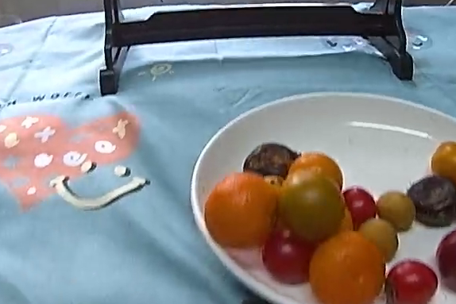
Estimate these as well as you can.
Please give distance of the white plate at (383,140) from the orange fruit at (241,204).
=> around 19.7 cm
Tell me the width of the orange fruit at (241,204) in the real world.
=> around 4.1 cm
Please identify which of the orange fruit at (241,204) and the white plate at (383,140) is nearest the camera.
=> the orange fruit
